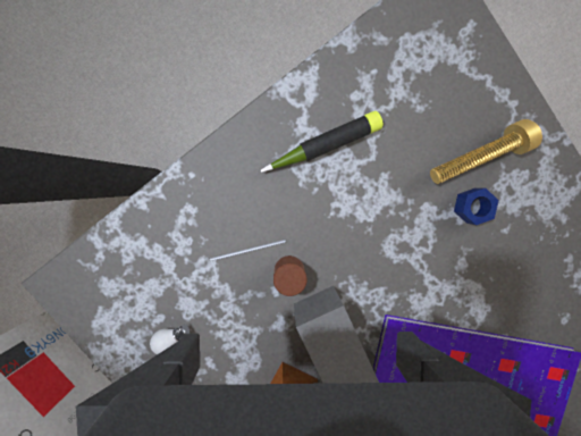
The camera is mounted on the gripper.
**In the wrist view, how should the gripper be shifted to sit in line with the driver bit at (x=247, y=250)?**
1.7 in to the left; 1.0 in up

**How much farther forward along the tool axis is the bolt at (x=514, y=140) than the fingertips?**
4.8 in

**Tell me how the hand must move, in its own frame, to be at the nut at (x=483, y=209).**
7.7 in to the right; 2.7 in up; 5.4 in forward

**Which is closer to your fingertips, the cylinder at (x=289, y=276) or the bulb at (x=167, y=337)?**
the cylinder

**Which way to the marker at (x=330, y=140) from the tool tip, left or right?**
right

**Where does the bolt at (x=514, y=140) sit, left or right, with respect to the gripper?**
right

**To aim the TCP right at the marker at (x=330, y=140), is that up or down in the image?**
up

